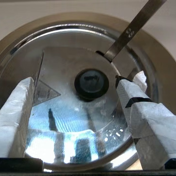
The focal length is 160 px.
Depth of the knob seen at (91, 84) from the viewer?
1. 15 inches 2. 28 inches 3. 8 inches 4. 4 inches
3
What's the distance to the spot at pixel (109, 30) from the camera position?
1. 10 inches 2. 2 inches 3. 5 inches 4. 22 inches
1
Give me the range from the camera to the spot at pixel (149, 47).
1. 5 inches 2. 10 inches
2
Which is nearest the camera out of the spot at pixel (45, 17) and the spot at pixel (109, 164)?
1. the spot at pixel (109, 164) 2. the spot at pixel (45, 17)
1
Report the point-to-point distance between the knob seen at (91, 84) and the spot at pixel (109, 164). Use inches. Round it.
4 inches
What depth does the camera see the spot at pixel (140, 59) at?
1. 9 inches 2. 6 inches
1
Distance from camera: which is greater, the spot at pixel (174, 43) or the spot at pixel (154, 91)?
1. the spot at pixel (154, 91) 2. the spot at pixel (174, 43)
2
